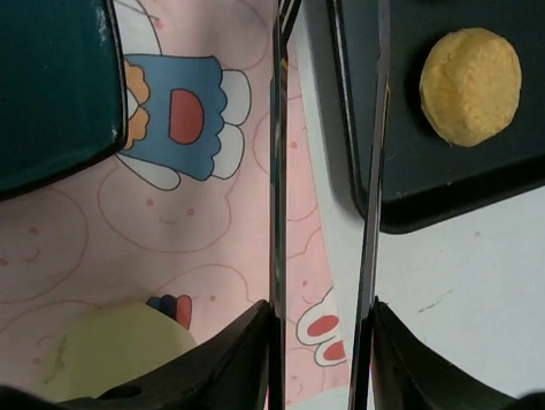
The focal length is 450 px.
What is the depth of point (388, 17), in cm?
24.7
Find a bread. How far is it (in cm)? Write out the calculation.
Position in the image: (470, 76)
Endpoints: (462, 146), (478, 28)
Span in pixels = sqrt((478 - 462)**2 + (146 - 28)**2) = 119 px
Real span ~ 6.6 cm
Depth = focal length * real span / span in pixels = 450 * 6.6 / 119 = 25.0 cm
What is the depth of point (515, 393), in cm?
46.3
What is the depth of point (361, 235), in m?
0.302
